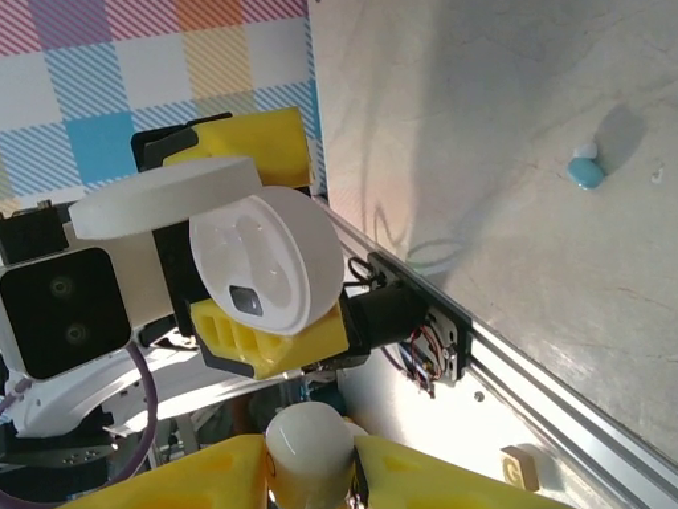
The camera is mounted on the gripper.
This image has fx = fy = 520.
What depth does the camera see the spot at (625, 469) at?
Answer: ~348 mm.
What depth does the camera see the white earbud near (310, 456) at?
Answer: ~81 mm.
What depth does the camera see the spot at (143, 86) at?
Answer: ~688 mm.
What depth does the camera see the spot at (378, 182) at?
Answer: ~604 mm.
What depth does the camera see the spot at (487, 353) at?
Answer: ~473 mm.
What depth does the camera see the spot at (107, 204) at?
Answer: ~107 mm.
